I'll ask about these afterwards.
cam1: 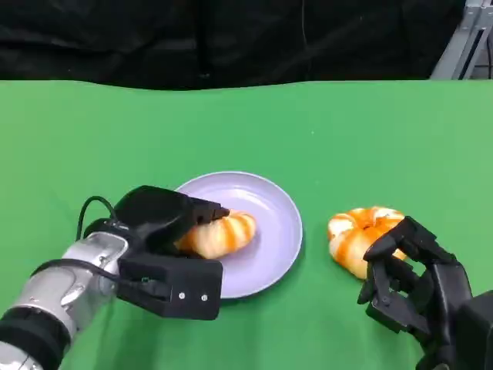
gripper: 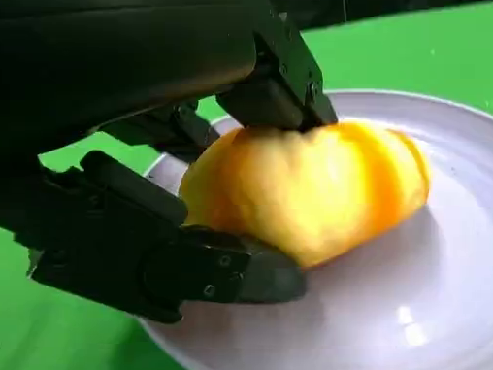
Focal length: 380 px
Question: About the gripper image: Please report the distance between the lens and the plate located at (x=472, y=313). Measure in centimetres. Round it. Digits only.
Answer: 13

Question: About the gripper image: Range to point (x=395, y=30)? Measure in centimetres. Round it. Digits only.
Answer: 40

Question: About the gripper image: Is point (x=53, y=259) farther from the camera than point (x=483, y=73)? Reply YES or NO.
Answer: NO

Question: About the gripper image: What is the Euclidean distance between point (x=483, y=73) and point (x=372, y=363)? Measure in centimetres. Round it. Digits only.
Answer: 27

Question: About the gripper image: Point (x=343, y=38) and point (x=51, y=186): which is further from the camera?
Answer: point (x=343, y=38)

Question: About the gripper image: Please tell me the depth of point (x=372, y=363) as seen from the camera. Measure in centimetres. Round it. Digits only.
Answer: 13

